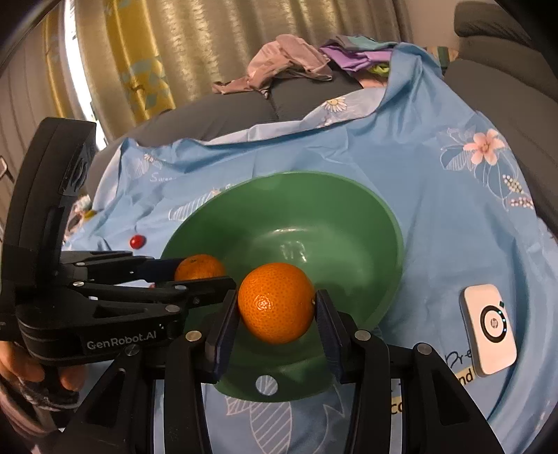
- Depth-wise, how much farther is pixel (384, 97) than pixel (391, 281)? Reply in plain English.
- Something like 289 mm.
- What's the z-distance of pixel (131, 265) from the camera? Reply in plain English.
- 132 mm.
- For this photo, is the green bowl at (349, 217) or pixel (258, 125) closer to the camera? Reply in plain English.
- Closer: the green bowl at (349, 217)
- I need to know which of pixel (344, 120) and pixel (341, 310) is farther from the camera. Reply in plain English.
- Looks like pixel (344, 120).
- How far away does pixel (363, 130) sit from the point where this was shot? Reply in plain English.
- About 440 mm from the camera.
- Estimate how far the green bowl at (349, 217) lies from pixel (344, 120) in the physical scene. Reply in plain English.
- 390 mm or so.
